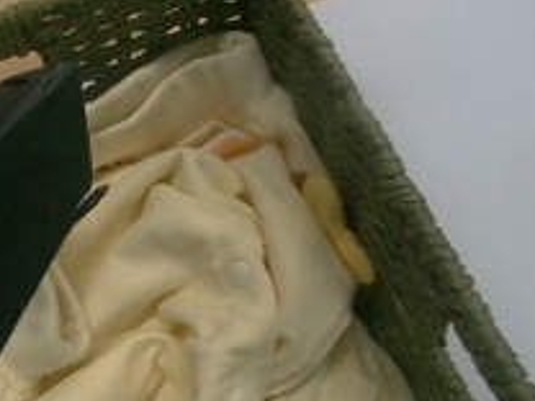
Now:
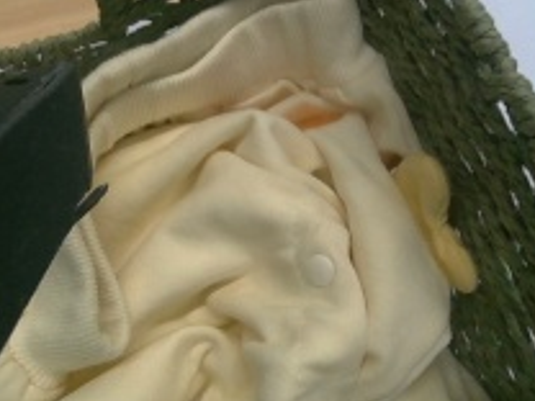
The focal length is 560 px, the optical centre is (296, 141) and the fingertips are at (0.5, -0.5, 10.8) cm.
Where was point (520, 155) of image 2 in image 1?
[371, 166]
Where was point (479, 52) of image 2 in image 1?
[334, 90]
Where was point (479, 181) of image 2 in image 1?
[359, 189]
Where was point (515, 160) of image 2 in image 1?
[370, 170]
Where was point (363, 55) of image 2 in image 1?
[272, 94]
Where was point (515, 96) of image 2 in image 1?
[359, 122]
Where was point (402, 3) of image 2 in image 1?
[290, 52]
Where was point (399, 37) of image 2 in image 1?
[293, 78]
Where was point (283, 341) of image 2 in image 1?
[211, 334]
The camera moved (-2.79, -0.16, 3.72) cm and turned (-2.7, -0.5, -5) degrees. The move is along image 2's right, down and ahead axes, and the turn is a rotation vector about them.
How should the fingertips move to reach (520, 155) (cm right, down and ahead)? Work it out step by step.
Match in image 1: (371, 166)
Lens distortion: small
Without the rotation = (371, 166) rotated by (2.7, 0.5, 5) degrees = (375, 146)
Parallax in x = 375 − 520 = -145 px
Pixels from centre = 375 − 296 = 79 px
Depth = (focal length × move right − pixels from centre × move ahead) / parallax = (560 × (-2.79) − 79 × 3.72) / (-145) = (-1562.4 − 293.88) / (-145) = -1856.28 / (-145) = 12.8 cm
Right of the camera = (x − centre x) × depth / focal length = (520 − 296) × 12.8 / 560 = 5.1 cm
Down from the camera = (y − centre y) × depth / focal length = (155 − 141) × 12.8 / 560 = 0.3 cm
From the fingertips = (right, down, depth) − fingertips = (5.1, 0.3, 12.8) − (0.5, -0.5, 10.8) = (4.6, 0.8, 2.0) cm
Would closing now pinch that exact spot? no
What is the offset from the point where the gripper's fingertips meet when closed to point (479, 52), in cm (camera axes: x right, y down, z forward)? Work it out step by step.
Match in image 1: (334, 90)
Lens distortion: small
Without the rotation = (334, 90) rotated by (2.7, 0.5, 5) degrees = (345, 67)
Parallax in x = 345 − 479 = -134 px
Pixels from centre = 345 − 296 = 49 px
Depth = (focal length × move right − pixels from centre × move ahead) / parallax = (560 × (-2.79) − 49 × 3.72) / (-134) = (-1562.4 − 182.28) / (-134) = -1744.68 / (-134) = 13.0 cm
Right of the camera = (x − centre x) × depth / focal length = (479 − 296) × 13.0 / 560 = 4.2 cm
Down from the camera = (y − centre y) × depth / focal length = (52 − 141) × 13.0 / 560 = -2.1 cm
From the fingertips = (right, down, depth) − fingertips = (4.2, -2.1, 13.0) − (0.5, -0.5, 10.8) = (3.7, -1.6, 2.2) cm
Would closing now pinch that exact spot? no
